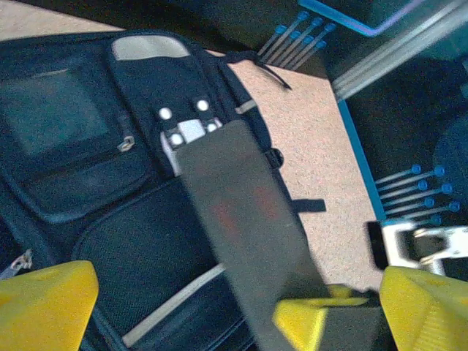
> Along the approach direction, how far must the gripper still advance to reach the backpack seen at (99,107)?
0.23m
> how much left or right till im lined up with the backpack seen at (99,107)
left 0.15m
